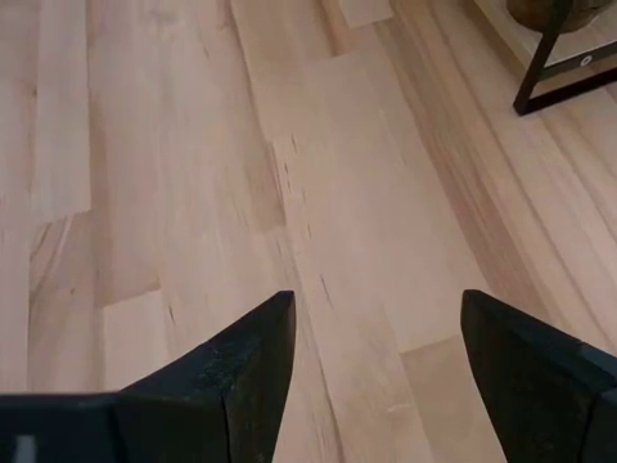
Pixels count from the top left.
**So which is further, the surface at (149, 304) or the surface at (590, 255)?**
the surface at (149, 304)

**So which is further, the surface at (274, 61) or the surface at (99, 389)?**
the surface at (274, 61)

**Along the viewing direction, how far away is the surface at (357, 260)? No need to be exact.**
0.27 m

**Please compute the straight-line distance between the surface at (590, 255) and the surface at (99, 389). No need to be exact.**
0.32 m

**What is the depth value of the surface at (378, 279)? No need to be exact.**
0.26 m

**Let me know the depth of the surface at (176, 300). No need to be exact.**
0.28 m

